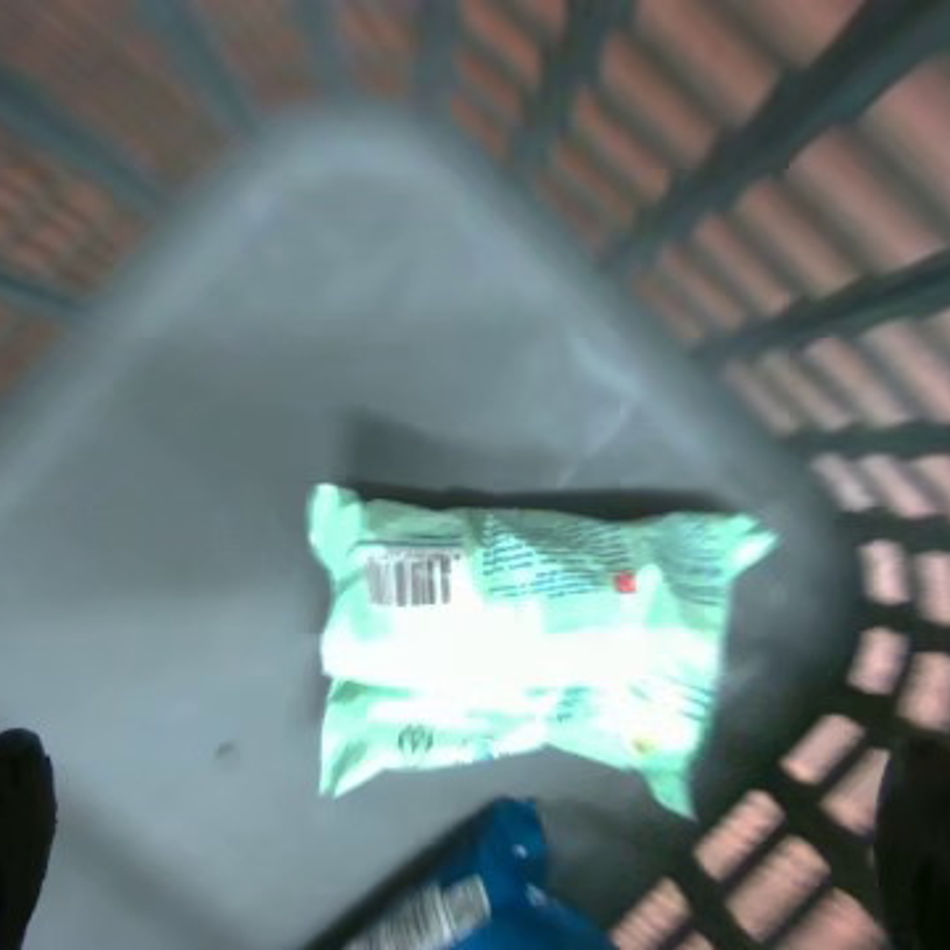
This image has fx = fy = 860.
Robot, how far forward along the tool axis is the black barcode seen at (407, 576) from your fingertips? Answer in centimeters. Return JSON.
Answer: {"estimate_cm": 12.3}
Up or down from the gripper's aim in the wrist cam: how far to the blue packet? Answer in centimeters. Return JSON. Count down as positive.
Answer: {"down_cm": 14.4}
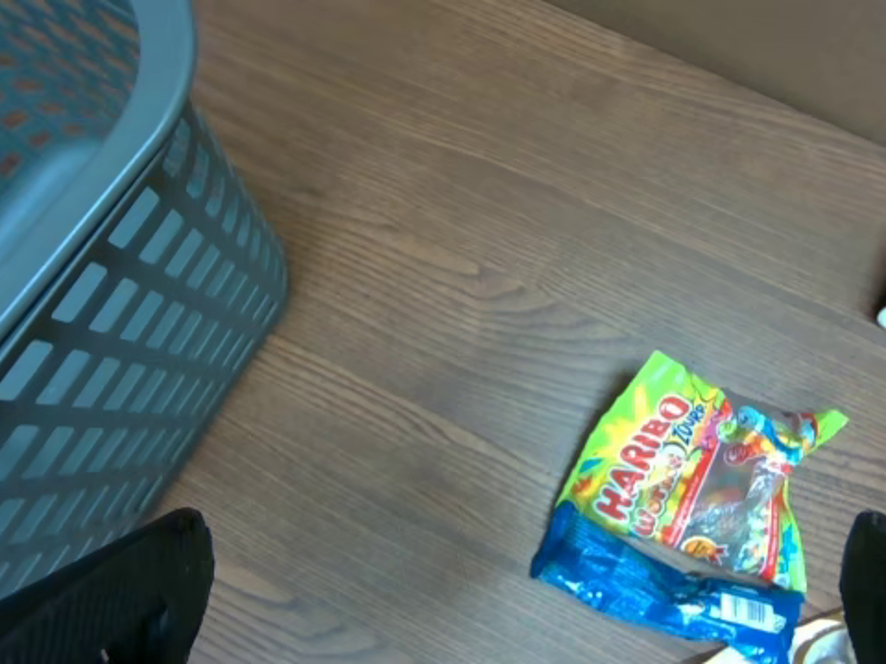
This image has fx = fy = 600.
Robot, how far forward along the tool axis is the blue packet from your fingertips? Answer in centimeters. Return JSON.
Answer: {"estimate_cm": 20.9}
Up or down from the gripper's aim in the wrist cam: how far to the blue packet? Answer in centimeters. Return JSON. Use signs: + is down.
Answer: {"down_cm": 27.1}
